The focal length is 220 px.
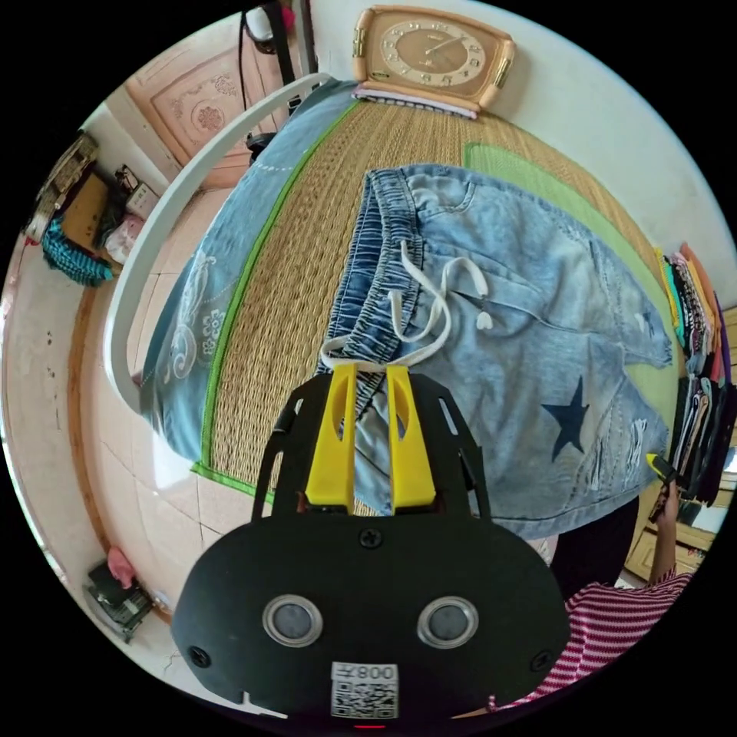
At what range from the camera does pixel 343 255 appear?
0.220 meters

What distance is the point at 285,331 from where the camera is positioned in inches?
8.27

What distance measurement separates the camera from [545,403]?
0.202m

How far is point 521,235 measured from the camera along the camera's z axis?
0.218 m

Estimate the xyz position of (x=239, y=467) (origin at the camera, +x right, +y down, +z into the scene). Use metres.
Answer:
(-0.144, 0.100, 0.196)

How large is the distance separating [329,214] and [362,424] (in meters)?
0.247

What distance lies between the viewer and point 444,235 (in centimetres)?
20.9

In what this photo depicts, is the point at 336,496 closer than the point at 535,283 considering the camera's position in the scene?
Yes

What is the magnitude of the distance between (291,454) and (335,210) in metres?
0.278

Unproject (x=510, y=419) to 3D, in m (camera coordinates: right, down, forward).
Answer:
(0.144, 0.046, 0.195)

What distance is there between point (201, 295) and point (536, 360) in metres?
0.409

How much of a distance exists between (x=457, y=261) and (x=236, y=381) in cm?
26.6

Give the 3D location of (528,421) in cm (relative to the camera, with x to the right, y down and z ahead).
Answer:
(17.4, 5.1, 19.9)

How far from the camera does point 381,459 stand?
0.167m

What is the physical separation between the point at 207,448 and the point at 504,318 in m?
0.355

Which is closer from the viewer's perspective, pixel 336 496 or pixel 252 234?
pixel 336 496

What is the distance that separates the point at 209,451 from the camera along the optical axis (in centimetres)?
19.4

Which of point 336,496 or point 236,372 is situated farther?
point 236,372

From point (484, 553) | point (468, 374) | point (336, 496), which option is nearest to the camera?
point (484, 553)

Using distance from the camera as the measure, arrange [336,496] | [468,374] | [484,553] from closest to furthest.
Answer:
[484,553] < [336,496] < [468,374]

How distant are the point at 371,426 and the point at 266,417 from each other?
111mm

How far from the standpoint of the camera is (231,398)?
203 mm

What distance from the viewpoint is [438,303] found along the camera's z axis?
7.58 inches
